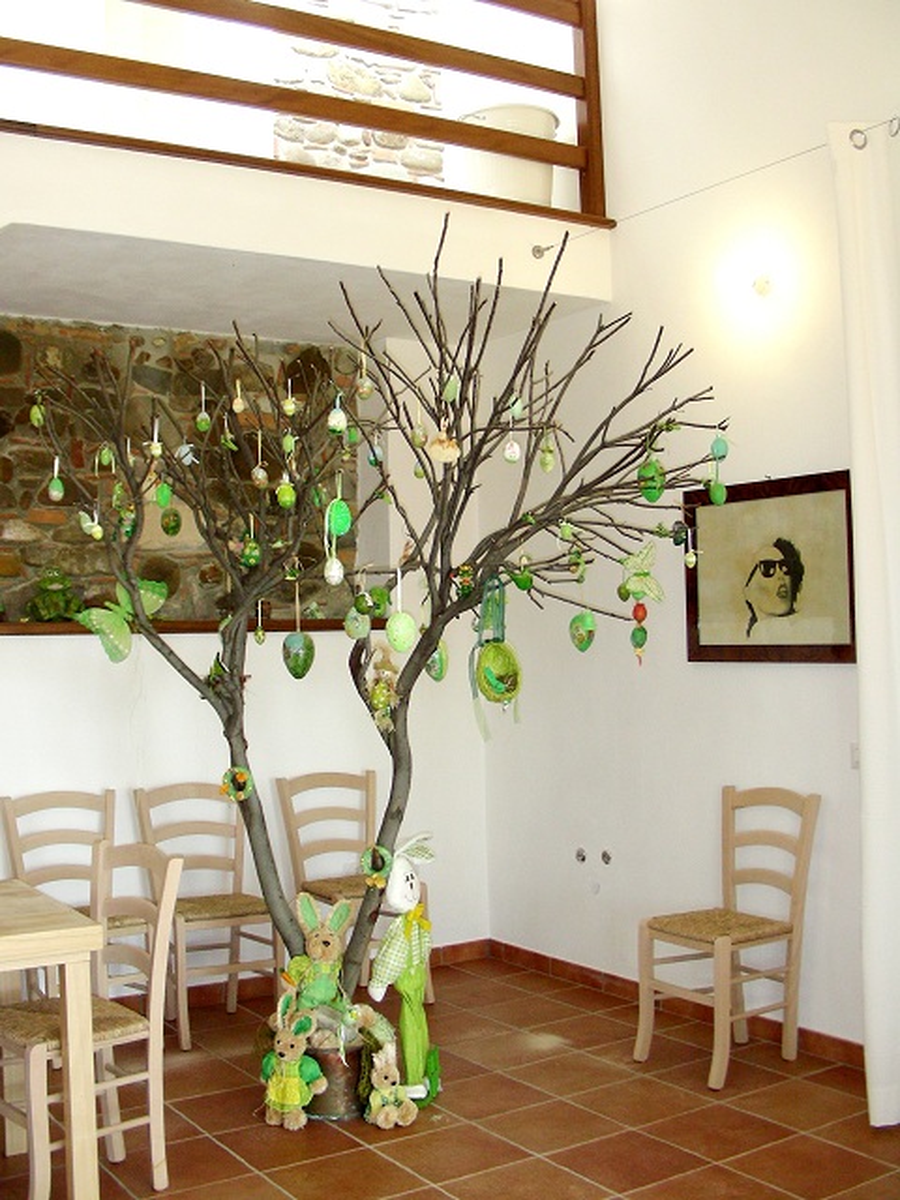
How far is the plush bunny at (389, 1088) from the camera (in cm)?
392.8
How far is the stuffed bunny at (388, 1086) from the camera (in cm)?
392.8
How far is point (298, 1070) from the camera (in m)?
3.89
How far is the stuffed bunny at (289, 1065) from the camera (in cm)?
395.6
